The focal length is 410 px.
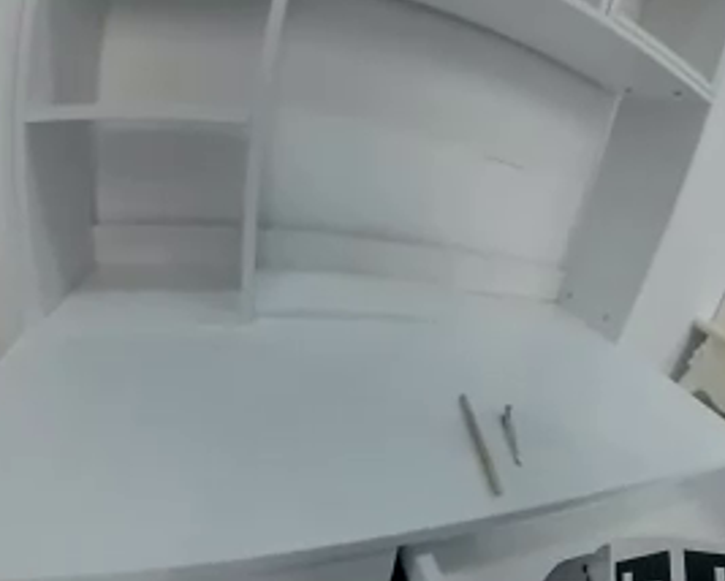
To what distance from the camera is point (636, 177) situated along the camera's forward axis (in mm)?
744

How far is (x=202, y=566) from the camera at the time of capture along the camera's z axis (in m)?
0.222

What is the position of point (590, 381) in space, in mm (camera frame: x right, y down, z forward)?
(340, 125, 543)

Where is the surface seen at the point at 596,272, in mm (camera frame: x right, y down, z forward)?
(507, -61, 830)

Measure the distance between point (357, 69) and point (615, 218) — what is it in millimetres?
582

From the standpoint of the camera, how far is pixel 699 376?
44.56 inches

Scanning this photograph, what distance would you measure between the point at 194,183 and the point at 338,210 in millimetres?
249

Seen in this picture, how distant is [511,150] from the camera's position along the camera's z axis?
0.814 metres

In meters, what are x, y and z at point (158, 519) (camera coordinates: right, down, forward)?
(-0.148, 0.146, 0.251)

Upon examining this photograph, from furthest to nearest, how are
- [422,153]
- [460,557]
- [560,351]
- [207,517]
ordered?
[422,153], [560,351], [460,557], [207,517]

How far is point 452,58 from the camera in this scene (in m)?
0.733

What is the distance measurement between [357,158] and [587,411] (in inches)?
22.71

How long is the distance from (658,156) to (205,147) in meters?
0.817

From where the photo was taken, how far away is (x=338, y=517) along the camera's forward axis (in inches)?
10.50

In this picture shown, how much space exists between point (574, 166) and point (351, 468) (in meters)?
0.828

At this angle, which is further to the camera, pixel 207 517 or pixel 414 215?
pixel 414 215

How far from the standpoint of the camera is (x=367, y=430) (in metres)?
0.372

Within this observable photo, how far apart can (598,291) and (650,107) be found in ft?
1.348

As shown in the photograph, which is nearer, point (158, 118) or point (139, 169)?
point (158, 118)

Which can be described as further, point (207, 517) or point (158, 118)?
point (158, 118)

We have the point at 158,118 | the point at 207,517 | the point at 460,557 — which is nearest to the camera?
the point at 207,517

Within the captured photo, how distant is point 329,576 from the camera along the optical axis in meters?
0.263

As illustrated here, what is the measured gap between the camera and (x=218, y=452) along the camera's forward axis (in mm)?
323
